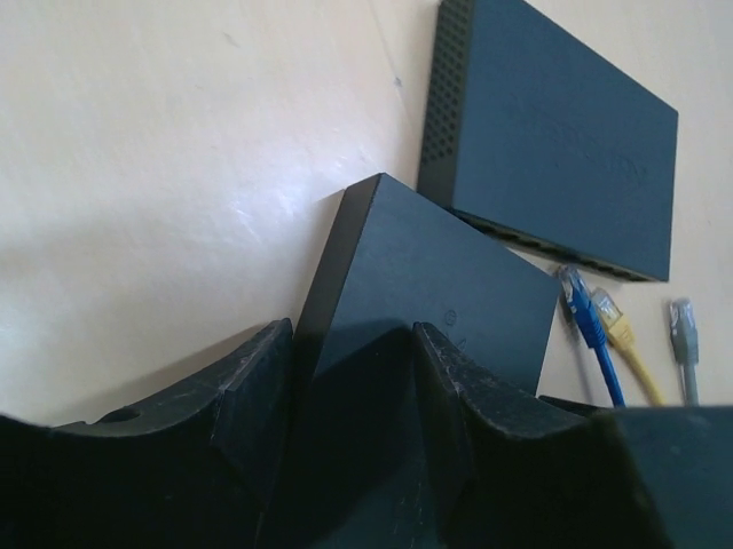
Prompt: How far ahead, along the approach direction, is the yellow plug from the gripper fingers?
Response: Roughly 53mm ahead of the tips.

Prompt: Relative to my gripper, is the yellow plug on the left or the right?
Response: Should be right.

